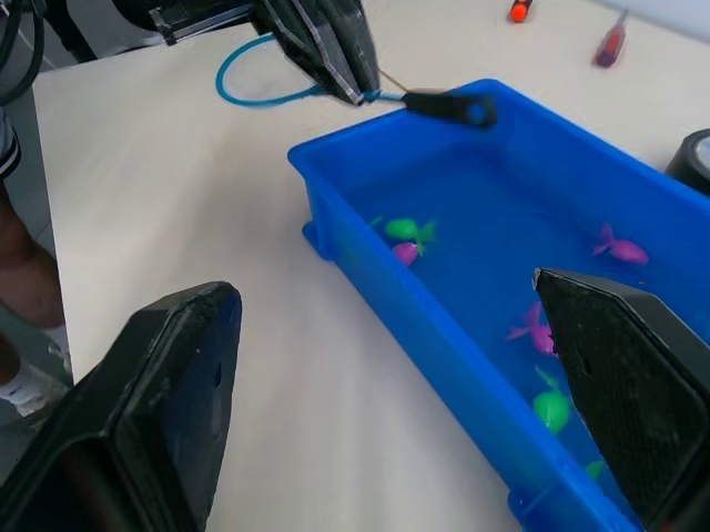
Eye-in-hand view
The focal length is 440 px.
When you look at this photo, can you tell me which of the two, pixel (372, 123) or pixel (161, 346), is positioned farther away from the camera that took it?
Pixel (372, 123).
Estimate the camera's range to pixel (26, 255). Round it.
0.78m.
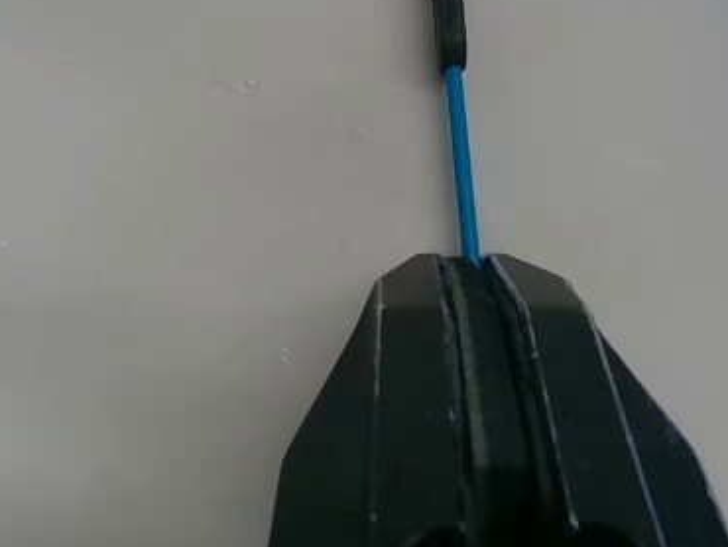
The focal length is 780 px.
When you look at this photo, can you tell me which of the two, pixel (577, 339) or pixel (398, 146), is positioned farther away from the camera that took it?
Pixel (398, 146).
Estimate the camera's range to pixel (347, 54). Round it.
0.12m.
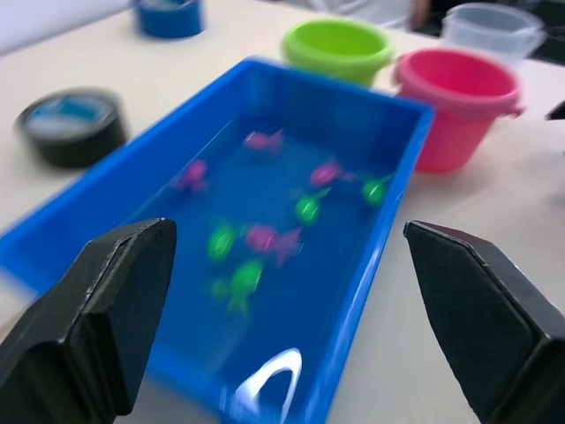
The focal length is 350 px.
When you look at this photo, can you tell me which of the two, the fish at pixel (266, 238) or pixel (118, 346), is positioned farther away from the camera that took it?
The fish at pixel (266, 238).
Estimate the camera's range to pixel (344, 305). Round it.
0.18m.
